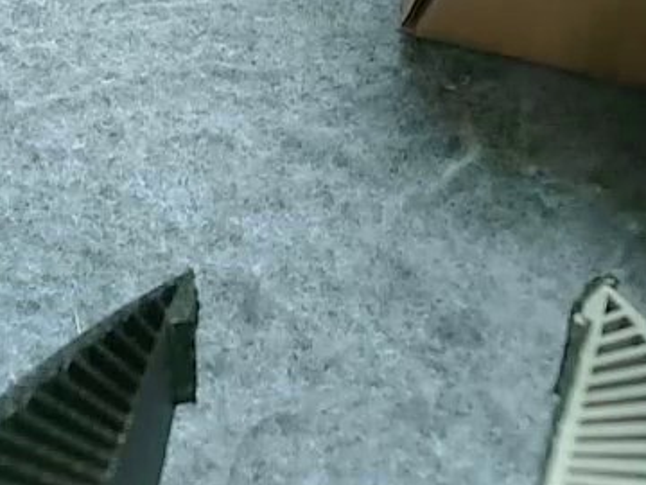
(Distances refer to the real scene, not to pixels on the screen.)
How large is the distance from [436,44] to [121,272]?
0.086m

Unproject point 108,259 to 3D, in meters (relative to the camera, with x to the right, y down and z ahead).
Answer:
(-0.042, 0.004, 0.157)

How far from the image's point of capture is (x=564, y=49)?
0.177 metres

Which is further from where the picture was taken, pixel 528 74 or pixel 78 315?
pixel 528 74

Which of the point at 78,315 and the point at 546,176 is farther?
the point at 546,176

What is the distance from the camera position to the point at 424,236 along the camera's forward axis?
6.72 inches

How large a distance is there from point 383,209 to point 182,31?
0.191 feet

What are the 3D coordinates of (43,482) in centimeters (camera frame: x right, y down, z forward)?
(-3.0, 2.6, 8.8)

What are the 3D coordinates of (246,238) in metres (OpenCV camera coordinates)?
(-0.015, -0.001, 0.164)

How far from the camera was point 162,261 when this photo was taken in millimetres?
159

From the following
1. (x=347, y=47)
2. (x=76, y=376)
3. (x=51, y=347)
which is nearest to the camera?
(x=76, y=376)

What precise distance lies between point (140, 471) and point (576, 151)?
0.121 m

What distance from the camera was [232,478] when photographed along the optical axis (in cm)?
15.2

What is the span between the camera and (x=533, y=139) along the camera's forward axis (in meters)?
0.180

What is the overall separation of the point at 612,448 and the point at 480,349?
70 millimetres

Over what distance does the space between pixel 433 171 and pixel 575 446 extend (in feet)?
0.280

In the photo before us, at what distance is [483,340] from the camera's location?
0.168 m

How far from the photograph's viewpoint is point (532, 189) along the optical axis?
17.8cm

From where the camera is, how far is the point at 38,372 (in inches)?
4.01

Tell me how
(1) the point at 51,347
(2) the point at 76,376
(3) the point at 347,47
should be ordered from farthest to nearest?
(3) the point at 347,47 > (1) the point at 51,347 > (2) the point at 76,376

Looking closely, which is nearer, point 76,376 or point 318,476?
point 76,376

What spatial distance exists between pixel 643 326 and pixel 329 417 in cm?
6.6

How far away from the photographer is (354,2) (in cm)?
18.1
